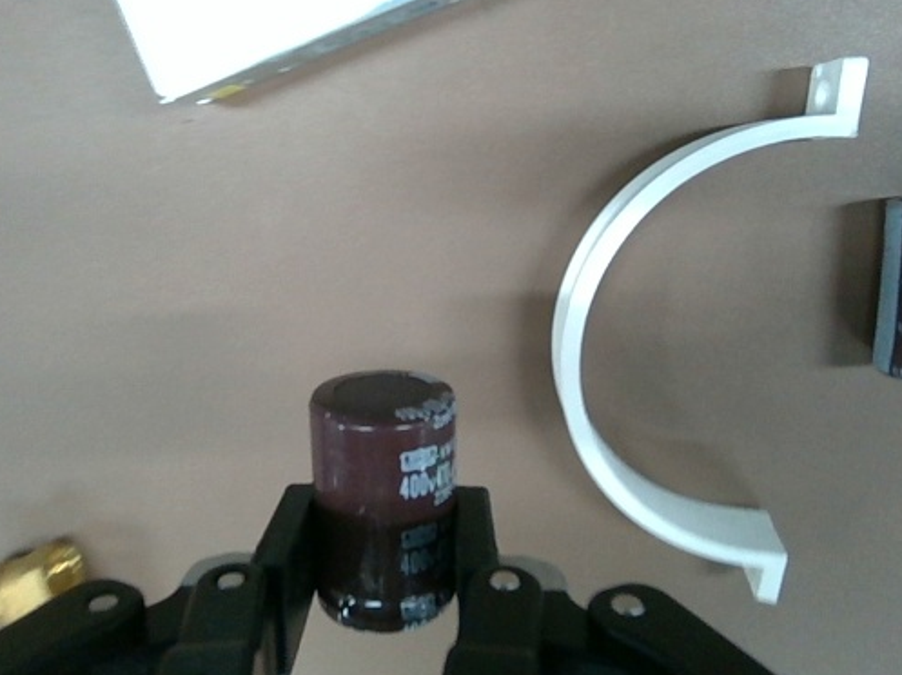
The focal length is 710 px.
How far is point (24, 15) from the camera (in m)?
0.249
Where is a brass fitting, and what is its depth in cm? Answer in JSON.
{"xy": [24, 576], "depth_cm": 28.3}
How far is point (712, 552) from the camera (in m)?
0.260
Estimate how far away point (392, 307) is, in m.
0.270
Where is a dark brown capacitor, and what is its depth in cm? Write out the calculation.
Pixel: (383, 479)
Edges: (382, 371), (382, 632)
Size in pixels = 632 − 371 = 261 px
Real size ≈ 5.3 cm
Distance = focal length × real size / size in pixels = 710 × 5.3 / 261 = 14.4 cm
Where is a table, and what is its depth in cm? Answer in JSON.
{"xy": [714, 332], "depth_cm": 26.7}
